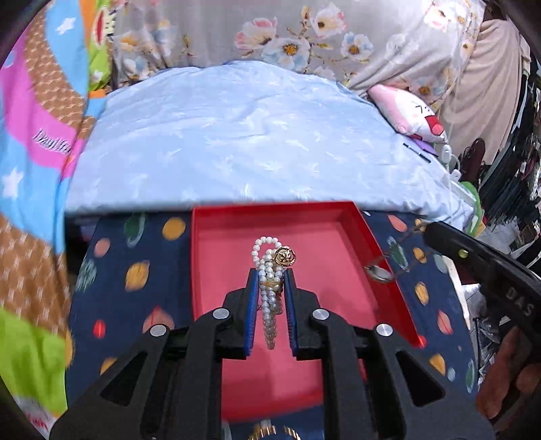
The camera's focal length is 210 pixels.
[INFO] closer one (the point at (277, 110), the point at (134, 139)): the point at (134, 139)
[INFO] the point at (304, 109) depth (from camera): 59.6 cm
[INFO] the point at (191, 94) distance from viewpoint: 54.2 cm
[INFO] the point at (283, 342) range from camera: 20.8 cm
